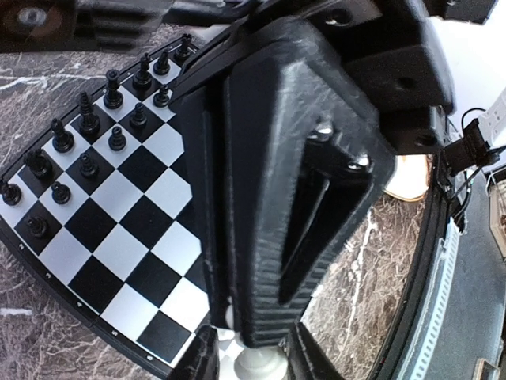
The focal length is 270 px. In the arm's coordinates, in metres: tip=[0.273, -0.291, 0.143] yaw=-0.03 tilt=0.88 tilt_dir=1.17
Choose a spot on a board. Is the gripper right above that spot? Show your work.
Board: at (118, 253)
Going straight down, the gripper lands at: (252, 335)
Offset right in the image: about -0.058 m
Offset up in the image: about 0.042 m
Image right, in the arm's axes = (cos(yaw), sin(yaw)) = (cos(-0.03), sin(-0.03)) = (1.000, -0.030)
Image up, in the arm's axes = (-sin(yaw), cos(yaw)) = (0.030, 1.000)
Move = offset right * image right + offset up * image up = -0.058 * (1.000, -0.030) + 0.042 * (0.030, 1.000) = (-0.057, 0.044) m
Target = tip + move = (0.273, -0.291) + (-0.057, 0.044) = (0.216, -0.247) m
Length of the move = sqrt((-0.057)^2 + 0.044^2) = 0.072 m
Lined up (within 0.02 m)? 0.072 >= 0.02, so no
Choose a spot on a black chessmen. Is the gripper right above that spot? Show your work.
Black chessmen: at (113, 99)
Going straight down, the gripper lands at: (252, 335)
Offset right in the image: about -0.086 m
Offset up in the image: about 0.171 m
Image right, in the arm's axes = (cos(yaw), sin(yaw)) = (cos(-0.03), sin(-0.03)) = (1.000, -0.030)
Image up, in the arm's axes = (-sin(yaw), cos(yaw)) = (0.030, 1.000)
Move = offset right * image right + offset up * image up = -0.086 * (1.000, -0.030) + 0.171 * (0.030, 1.000) = (-0.081, 0.174) m
Target = tip + move = (0.273, -0.291) + (-0.081, 0.174) = (0.192, -0.117) m
Length of the move = sqrt((-0.081)^2 + 0.174^2) = 0.192 m
Lined up (within 0.02 m)? 0.192 >= 0.02, so no
